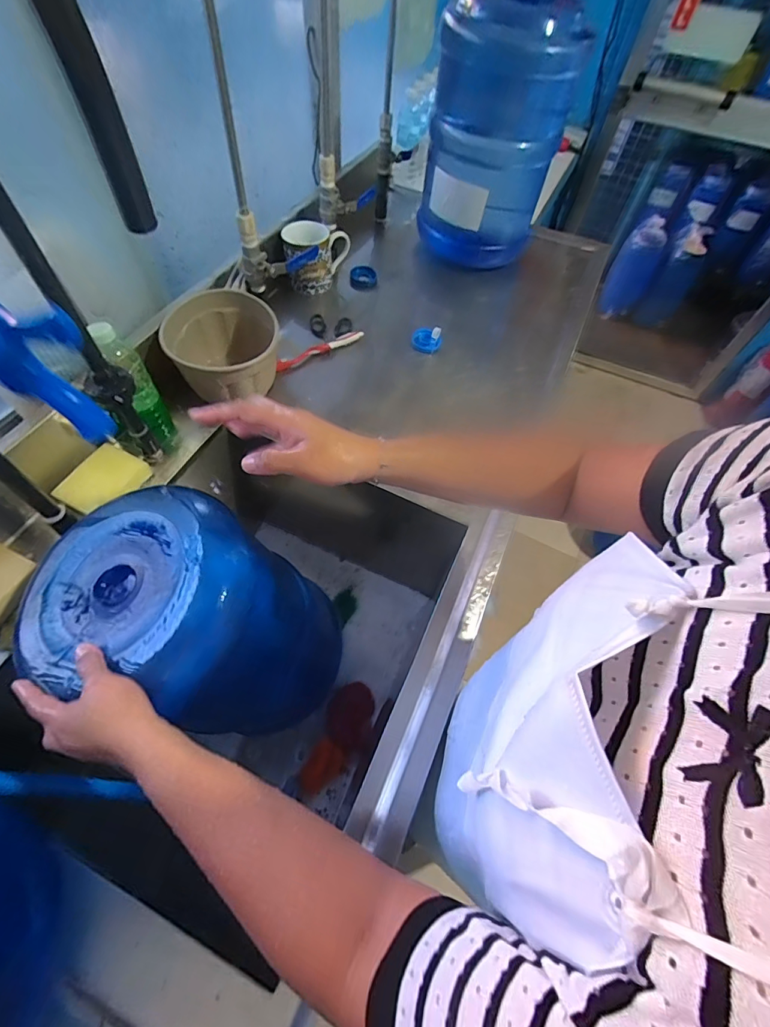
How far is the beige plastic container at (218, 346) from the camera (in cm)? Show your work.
Opposite edges: (158, 340), (278, 340)
Physical size ≈ 18.9 cm
Apparent size = 278 - 158 = 120 px
Focal length ≈ 420 px
Distance = focal length · physical size / apparent size = 420 · 18.9 / 120 = 66.1 cm
